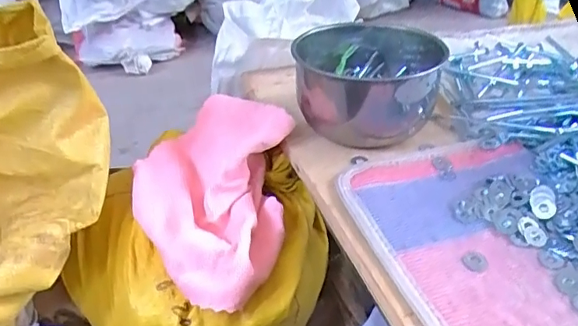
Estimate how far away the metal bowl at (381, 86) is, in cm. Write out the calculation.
Endpoints: (290, 52), (450, 52)
True size ≈ 19.9 cm
Size in the image = 450 − 290 = 160 px
Focal length ≈ 510 px
Distance = focal length × true size ÷ size in the image = 510 × 19.9 ÷ 160 = 63.4 cm
